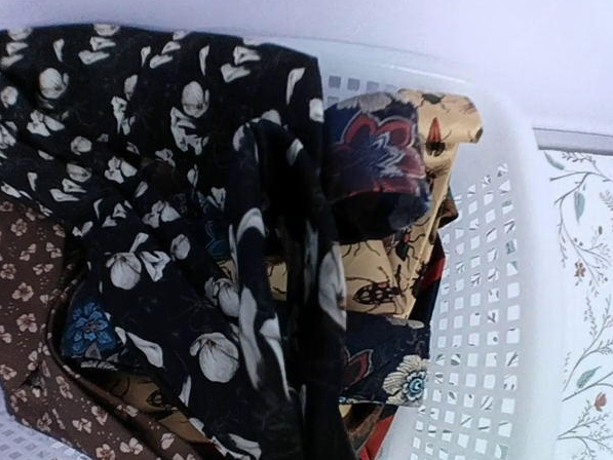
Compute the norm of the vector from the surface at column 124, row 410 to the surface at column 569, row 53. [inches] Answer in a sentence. From the surface at column 124, row 410 to the surface at column 569, row 53 it is 14 inches.
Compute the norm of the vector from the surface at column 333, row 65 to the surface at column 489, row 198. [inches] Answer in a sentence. From the surface at column 333, row 65 to the surface at column 489, row 198 it is 4 inches.
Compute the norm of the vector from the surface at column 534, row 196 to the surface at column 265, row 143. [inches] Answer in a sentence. From the surface at column 534, row 196 to the surface at column 265, row 143 it is 5 inches.
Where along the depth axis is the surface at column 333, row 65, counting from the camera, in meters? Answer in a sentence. The camera is separated from the surface at column 333, row 65 by 0.17 meters.
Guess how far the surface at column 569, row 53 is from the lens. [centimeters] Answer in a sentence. Seen from the camera, the surface at column 569, row 53 lies at a depth of 19 centimeters.
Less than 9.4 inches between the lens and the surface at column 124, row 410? Yes
